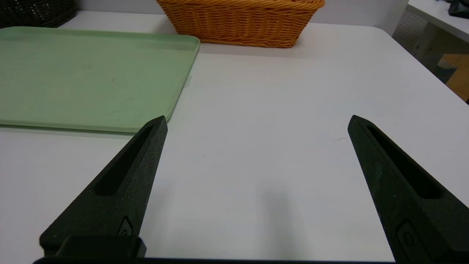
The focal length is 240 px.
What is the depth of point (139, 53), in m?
0.407
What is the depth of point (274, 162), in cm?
24.2
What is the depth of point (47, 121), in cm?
27.6
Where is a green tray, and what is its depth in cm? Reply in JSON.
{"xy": [88, 80], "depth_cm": 34.1}
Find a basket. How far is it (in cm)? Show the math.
Location: (261, 23)
Edges: (172, 23), (307, 23)
Span in the image = 307 − 172 = 135 px
Physical span ≈ 24.0 cm
Distance from the camera = focal length × physical span / span in the image = 240 × 24.0 / 135 = 42.7 cm
